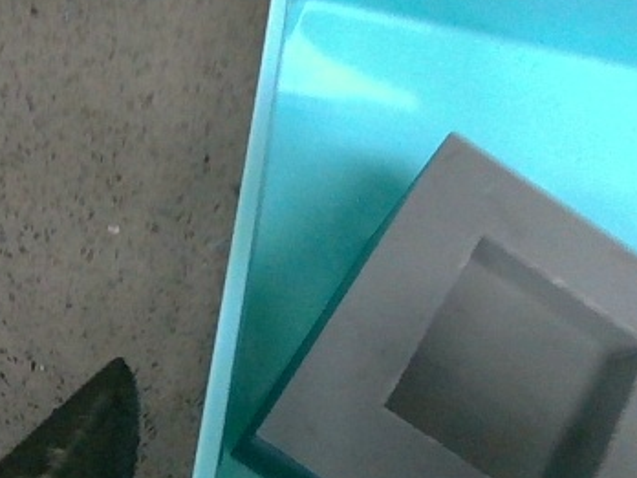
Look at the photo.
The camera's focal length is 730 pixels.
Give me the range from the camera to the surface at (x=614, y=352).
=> 0.180 metres
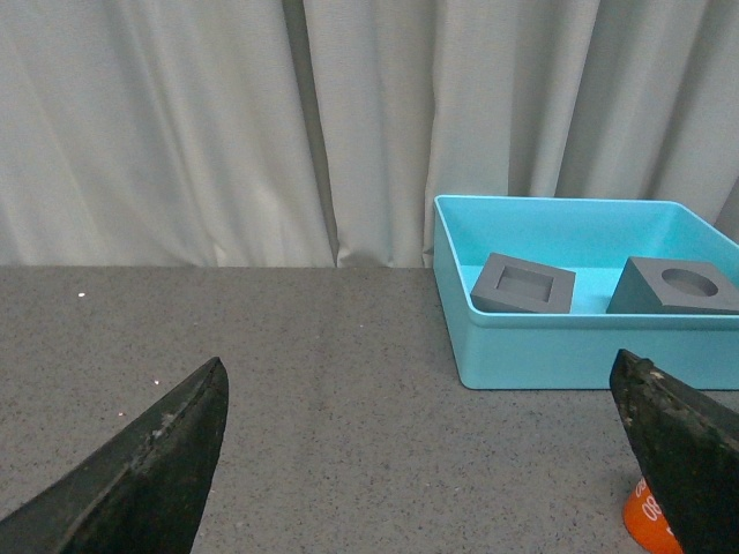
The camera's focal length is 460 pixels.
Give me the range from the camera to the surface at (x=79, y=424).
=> 0.402 metres
